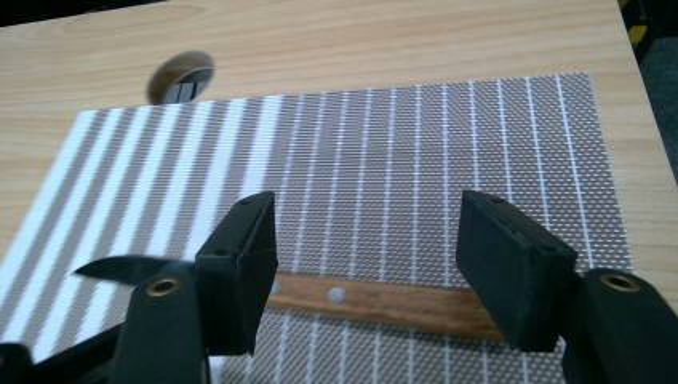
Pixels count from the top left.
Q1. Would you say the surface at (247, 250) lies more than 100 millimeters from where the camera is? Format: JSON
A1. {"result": false}

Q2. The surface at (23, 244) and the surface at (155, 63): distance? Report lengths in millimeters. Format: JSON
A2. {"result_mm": 138}

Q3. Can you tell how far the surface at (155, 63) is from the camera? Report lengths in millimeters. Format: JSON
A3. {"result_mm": 240}

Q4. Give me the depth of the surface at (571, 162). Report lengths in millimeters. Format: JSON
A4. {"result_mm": 145}

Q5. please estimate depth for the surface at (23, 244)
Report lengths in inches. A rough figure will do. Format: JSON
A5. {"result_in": 8}

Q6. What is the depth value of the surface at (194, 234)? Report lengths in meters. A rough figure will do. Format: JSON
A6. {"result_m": 0.17}

